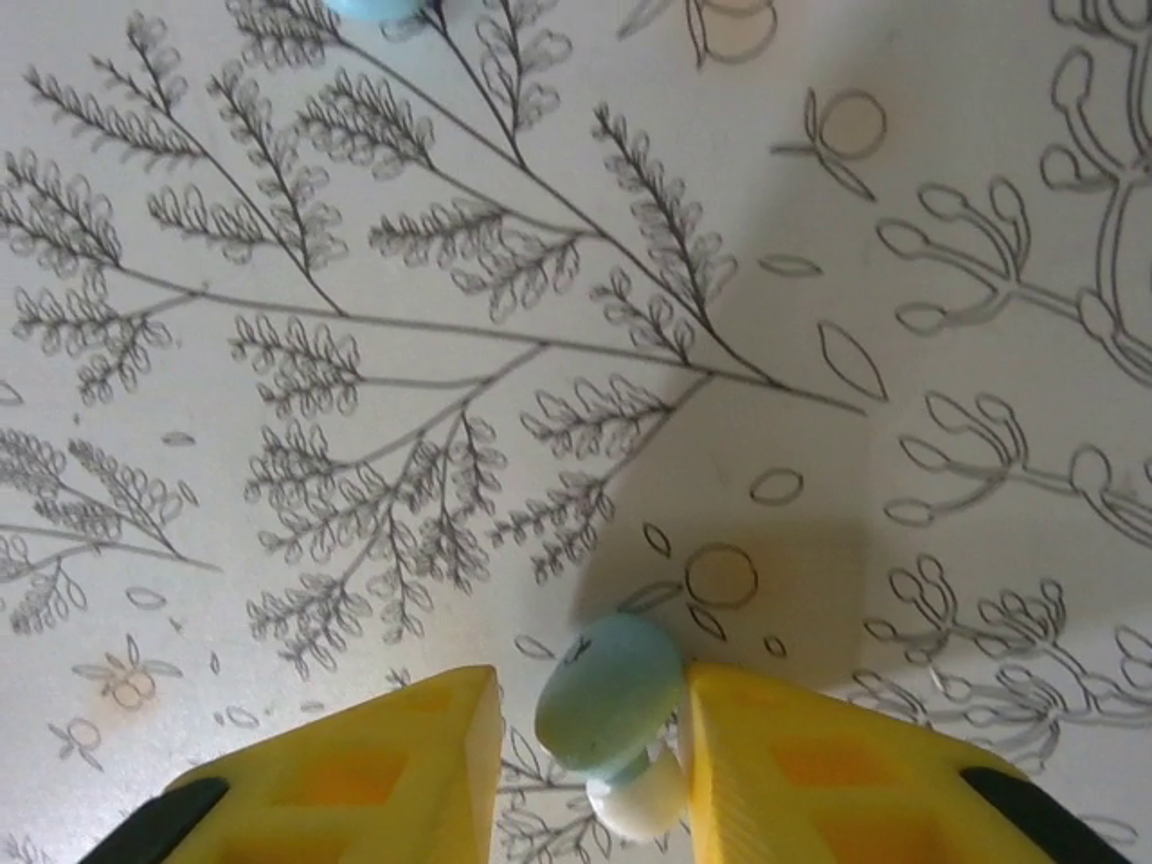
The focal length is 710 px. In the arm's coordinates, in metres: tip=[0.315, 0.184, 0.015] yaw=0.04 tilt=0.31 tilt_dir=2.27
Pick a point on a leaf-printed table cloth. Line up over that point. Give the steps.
Leaf-printed table cloth: at (438, 341)
Where the gripper would land: (590, 699)
Gap right in the picture ≈ -0.019 m
Gap up in the picture ≈ 0.048 m
Picture right, in the arm's axes = (cos(yaw), sin(yaw)) = (cos(0.04), sin(0.04)) = (0.999, 0.040)
Picture up, in the arm's axes = (-sin(yaw), cos(yaw)) = (-0.040, 0.999)
Move = gap right × picture right + gap up × picture up = -0.019 × (0.999, 0.040) + 0.048 × (-0.040, 0.999) = (-0.021, 0.047) m
Goal = tip + move = (0.315, 0.184) + (-0.021, 0.047) = (0.294, 0.231) m
Length of the move = √((-0.021)² + 0.047²) = 0.051 m
Lined up before moving (within 0.02 m)? 0.051 ≥ 0.02, so no
